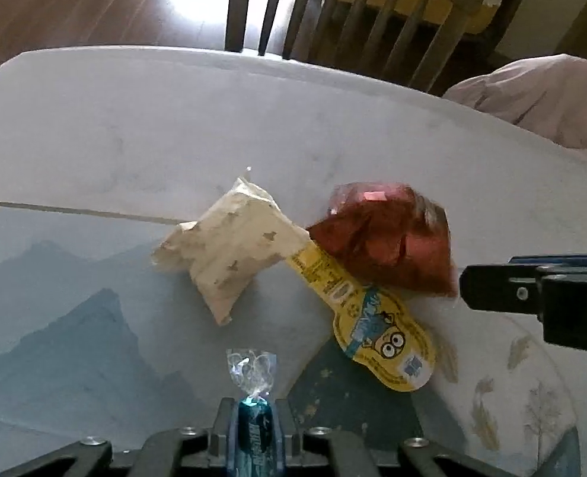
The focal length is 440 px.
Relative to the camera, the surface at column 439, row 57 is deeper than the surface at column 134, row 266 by 0.483 metres.
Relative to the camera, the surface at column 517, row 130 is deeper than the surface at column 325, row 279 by 0.154 metres.
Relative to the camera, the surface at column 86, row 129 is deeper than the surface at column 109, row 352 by 0.076 metres.
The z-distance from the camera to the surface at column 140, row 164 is 0.303 metres.
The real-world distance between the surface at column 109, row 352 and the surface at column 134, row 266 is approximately 0.057 metres.
